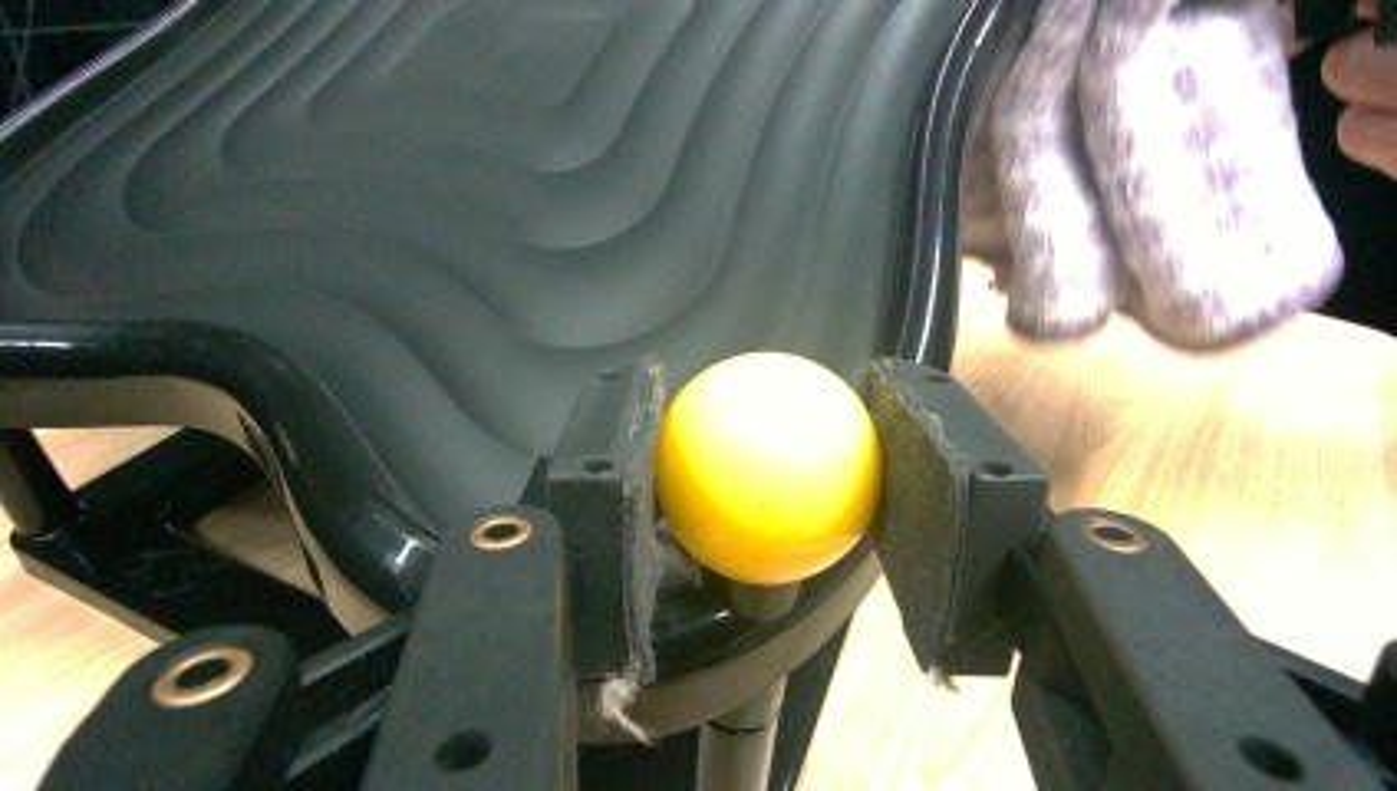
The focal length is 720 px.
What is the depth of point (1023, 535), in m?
0.073
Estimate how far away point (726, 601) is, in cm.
9.7
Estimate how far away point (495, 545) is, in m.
0.071
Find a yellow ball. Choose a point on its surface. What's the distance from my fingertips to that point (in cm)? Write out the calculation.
Where the fingertips would meet: pixel (764, 437), depth ~ 11.2 cm
Yellow ball: pixel (766, 466), depth ~ 8.6 cm
Ahead = object depth - fingertip depth = 8.6 - 11.2 = -2.6 cm
Right of the fingertips ~ -0.2 cm
Down from the fingertips ~ 0.2 cm
Total distance = sqrt(ahead**2 + right**2 + down**2) = sqrt((-2.6)**2 + (-0.2)**2 + 0.2**2) = 2.6 cm
